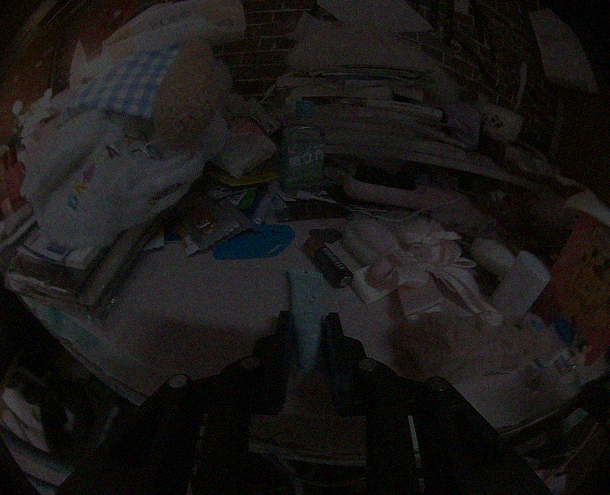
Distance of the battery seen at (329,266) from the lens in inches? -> 6.6 in from the camera.
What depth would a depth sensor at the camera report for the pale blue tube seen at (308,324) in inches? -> 4.6 in, roughly.
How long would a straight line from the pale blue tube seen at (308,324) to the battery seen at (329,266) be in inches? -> ~2.3 in
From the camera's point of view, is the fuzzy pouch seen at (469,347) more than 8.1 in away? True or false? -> false
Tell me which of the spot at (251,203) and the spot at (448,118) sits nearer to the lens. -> The spot at (251,203) is nearer.
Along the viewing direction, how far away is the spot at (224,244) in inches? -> 7.3 in.
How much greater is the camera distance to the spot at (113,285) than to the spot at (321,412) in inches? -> Approximately 1.2 in.
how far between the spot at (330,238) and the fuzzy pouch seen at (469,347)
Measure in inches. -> They're about 5.9 in apart.
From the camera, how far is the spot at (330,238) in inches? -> The spot at (330,238) sits about 8.3 in away.
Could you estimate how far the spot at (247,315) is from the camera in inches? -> It's about 5.4 in away.
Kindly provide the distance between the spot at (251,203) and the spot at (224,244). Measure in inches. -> It comes to 2.6 in.
